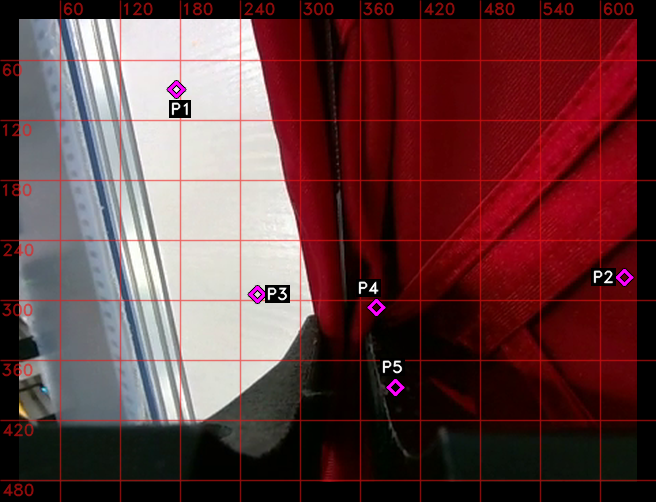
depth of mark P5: 0.094 m
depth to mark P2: 0.091 m
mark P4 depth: 0.129 m
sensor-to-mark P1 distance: 0.223 m
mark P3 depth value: 0.206 m
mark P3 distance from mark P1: 0.092 m
